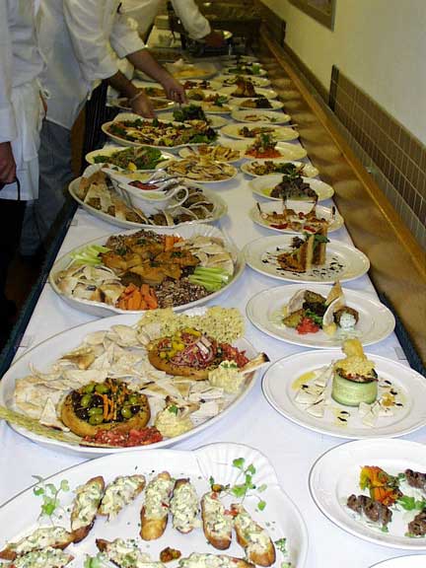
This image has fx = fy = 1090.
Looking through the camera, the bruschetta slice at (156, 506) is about 5 feet away.
